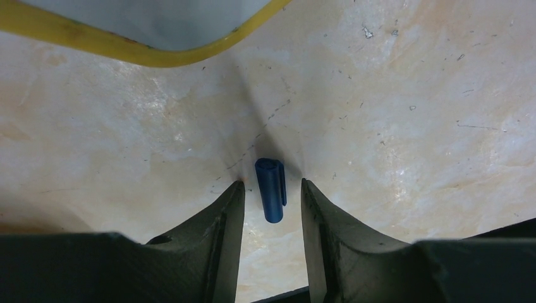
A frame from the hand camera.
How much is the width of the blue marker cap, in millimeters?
15

